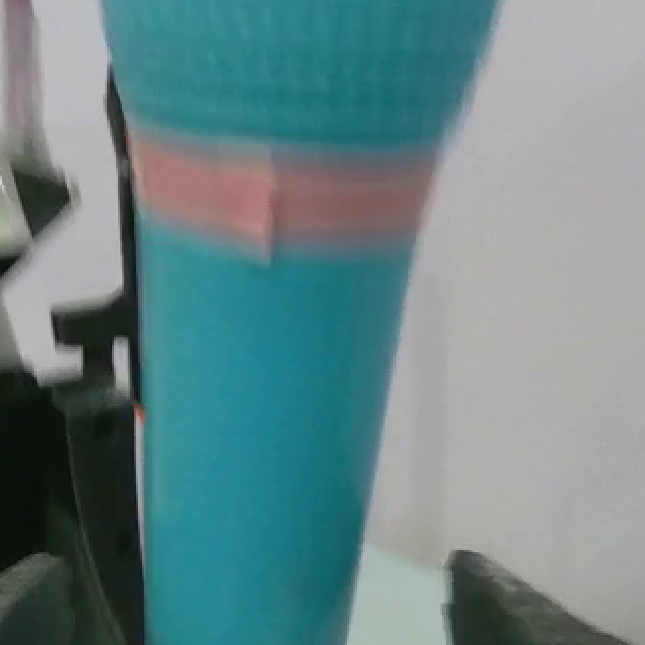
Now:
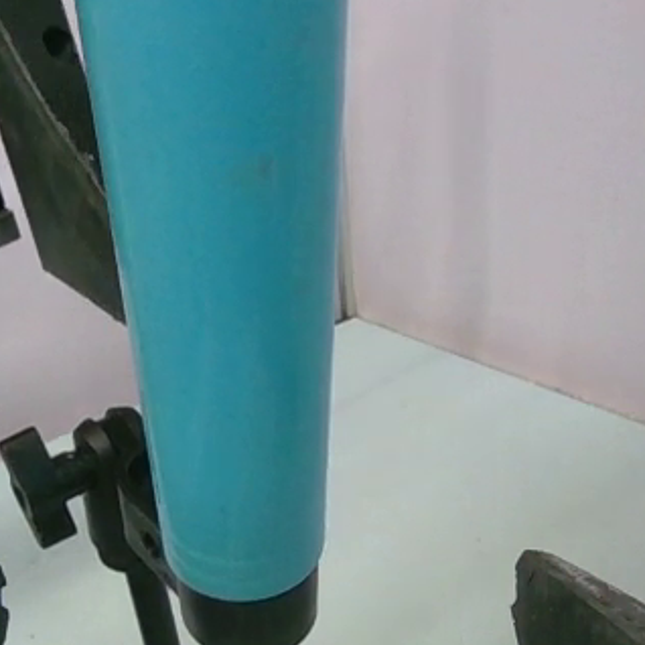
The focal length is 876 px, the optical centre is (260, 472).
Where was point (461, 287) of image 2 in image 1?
[424, 502]
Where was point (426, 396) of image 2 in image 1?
[388, 611]
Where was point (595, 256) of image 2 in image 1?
[551, 486]
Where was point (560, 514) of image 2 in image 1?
out of view
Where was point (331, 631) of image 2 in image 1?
out of view
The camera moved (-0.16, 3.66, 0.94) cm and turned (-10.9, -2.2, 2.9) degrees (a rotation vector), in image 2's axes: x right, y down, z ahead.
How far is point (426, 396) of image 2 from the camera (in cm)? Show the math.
Same point in image 1: (388, 611)
Lens distortion: small
Corrected for the turn = (388, 611) rotated by (10.9, 2.2, -2.9) degrees = (424, 436)
Parallax in y = 436 - 396 = 40 px
Pixels from centre = 436 - 472 = -36 px
Depth = (focal length · move down - pixels from centre · move ahead) / parallax = (876 · 3.66 - (-36) · 0.94) / 40 = (3206.16 - (-33.84)) / 40 = 3240 / 40 = 81.0 cm
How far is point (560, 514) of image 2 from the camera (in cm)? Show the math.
Same point in image 1: out of view, so can't triangulate
Depth by eye ≈ 62.8 cm
